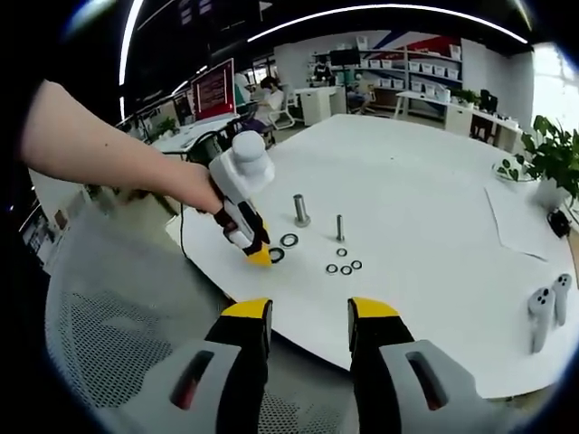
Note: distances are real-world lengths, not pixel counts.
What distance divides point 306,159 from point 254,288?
1.541 feet

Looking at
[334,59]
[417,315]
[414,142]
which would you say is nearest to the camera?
[417,315]

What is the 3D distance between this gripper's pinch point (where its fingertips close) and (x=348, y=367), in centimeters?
15.5

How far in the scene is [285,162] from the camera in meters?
0.644

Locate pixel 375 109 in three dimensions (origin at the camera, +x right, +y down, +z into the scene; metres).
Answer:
(1.999, -2.914, 4.367)

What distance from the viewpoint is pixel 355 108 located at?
388.3 cm

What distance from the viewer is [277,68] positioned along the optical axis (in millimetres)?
4811

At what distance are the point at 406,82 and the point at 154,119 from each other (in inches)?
281.41

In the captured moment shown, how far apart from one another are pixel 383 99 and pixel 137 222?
6290 millimetres

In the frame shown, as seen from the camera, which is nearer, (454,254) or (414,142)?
(454,254)

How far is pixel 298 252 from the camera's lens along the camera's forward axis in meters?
0.342

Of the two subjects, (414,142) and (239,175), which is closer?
(239,175)

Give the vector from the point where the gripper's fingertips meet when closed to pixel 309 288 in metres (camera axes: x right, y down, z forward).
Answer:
(0.000, 0.058, 0.157)

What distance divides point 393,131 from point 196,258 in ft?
3.036

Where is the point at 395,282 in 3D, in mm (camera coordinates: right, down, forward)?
(146, 104, 263)

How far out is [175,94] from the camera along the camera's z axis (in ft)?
12.715

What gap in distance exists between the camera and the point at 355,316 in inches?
3.48

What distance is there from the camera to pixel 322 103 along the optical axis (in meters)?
3.344

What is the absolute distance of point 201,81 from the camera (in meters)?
0.636

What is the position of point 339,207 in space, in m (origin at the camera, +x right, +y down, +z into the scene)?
(0.082, -0.020, 0.420)

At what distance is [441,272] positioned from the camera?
0.824ft

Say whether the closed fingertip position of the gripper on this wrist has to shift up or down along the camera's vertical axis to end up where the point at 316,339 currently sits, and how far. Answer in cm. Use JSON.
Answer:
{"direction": "down", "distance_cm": 11.2}

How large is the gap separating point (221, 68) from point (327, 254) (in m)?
0.788

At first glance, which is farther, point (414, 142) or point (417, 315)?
point (414, 142)

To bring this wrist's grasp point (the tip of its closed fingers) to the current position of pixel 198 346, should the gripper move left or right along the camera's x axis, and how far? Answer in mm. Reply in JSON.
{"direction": "left", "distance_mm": 52}

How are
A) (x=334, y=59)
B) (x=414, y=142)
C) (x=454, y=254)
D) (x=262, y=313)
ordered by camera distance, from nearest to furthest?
(x=262, y=313), (x=454, y=254), (x=414, y=142), (x=334, y=59)
